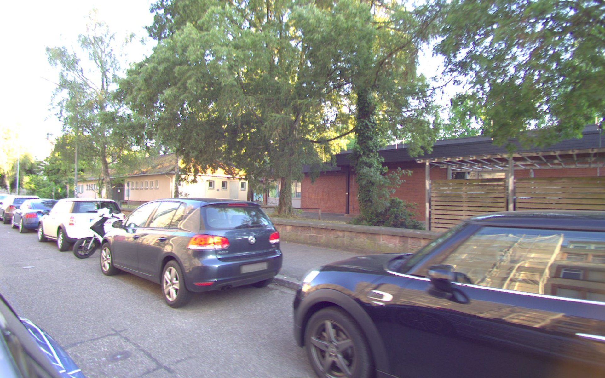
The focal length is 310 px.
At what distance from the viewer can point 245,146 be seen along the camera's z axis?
14.1 m

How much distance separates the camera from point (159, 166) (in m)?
34.1

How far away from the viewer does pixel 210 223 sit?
4.23 metres

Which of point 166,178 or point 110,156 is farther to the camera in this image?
point 166,178

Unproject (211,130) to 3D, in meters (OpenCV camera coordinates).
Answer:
(-3.19, -2.08, 11.67)

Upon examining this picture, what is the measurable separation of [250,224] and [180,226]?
953mm

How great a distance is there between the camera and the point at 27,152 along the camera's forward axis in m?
58.2

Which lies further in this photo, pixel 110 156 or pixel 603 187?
pixel 110 156

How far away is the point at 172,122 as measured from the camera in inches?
390

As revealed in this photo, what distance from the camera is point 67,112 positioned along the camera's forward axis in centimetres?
2244

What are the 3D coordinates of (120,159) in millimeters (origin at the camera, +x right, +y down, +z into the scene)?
(-14728, -2277, 26185)

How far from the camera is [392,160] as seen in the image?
56.8 feet

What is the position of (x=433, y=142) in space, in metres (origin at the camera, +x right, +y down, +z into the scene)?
(5.51, -1.79, 12.74)

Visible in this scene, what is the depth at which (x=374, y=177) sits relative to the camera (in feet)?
35.5

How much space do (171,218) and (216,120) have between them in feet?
23.8

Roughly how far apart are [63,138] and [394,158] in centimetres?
2369

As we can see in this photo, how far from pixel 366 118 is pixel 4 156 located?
218 feet

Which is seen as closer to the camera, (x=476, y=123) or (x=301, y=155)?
(x=301, y=155)

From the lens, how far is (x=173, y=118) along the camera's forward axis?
1013 cm

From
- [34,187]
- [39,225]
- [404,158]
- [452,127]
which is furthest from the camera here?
[34,187]

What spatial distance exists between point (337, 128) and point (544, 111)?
1582 centimetres

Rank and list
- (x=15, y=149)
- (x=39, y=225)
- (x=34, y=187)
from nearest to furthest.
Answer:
1. (x=39, y=225)
2. (x=34, y=187)
3. (x=15, y=149)

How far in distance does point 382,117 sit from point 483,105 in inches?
263
